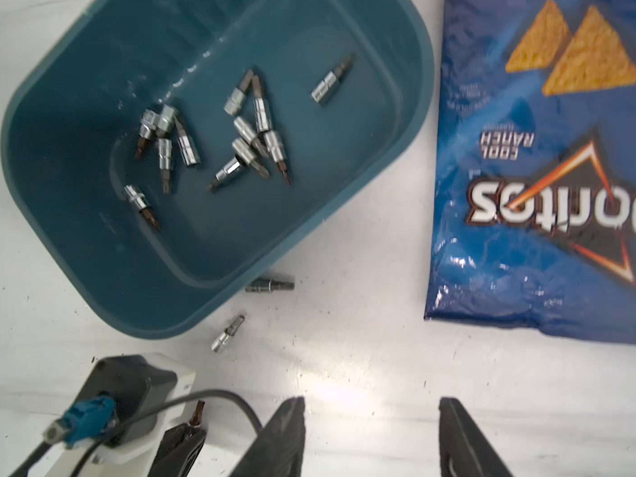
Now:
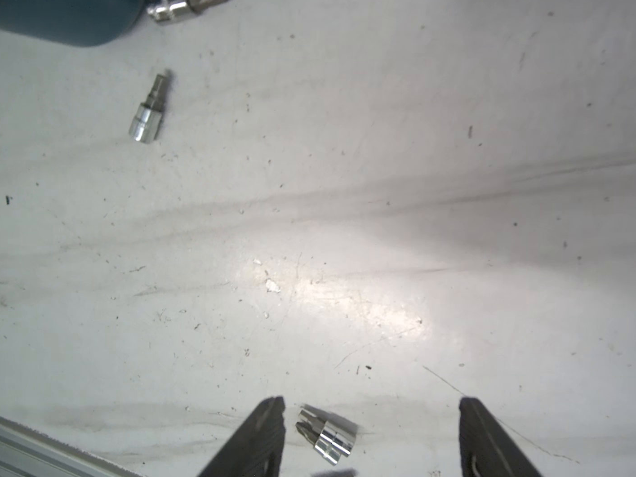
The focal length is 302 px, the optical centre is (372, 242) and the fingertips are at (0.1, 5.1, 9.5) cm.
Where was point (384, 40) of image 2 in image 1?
[381, 327]
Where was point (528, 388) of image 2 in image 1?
out of view
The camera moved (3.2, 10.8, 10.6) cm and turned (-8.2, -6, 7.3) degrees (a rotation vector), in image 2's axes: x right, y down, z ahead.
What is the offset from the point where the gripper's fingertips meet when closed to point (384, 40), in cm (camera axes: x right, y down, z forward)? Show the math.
In image 1: (381, 327)
Lens distortion: small, but non-square pixels can throw off triangulation
Estimated depth ≈ 13.4 cm
Right of the camera ≈ 0.5 cm
Down from the camera ≈ -8.4 cm
From the fingertips = (right, down, depth) − fingertips = (0.5, -8.4, 13.4) − (0.1, 5.1, 9.5) = (0.4, -13.5, 3.9) cm
If I closed now, would that point be between the fingertips? no
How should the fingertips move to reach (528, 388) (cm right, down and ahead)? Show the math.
In image 1: out of view, so can't triangulate
Estimated depth ≈ 16.0 cm
Right of the camera ≈ 8.3 cm
Down from the camera ≈ 7.2 cm
From the fingertips = (right, down, depth) − fingertips = (8.3, 7.2, 16.0) − (0.1, 5.1, 9.5) = (8.2, 2.1, 6.5) cm
If I closed now, would that point be between the fingertips? no
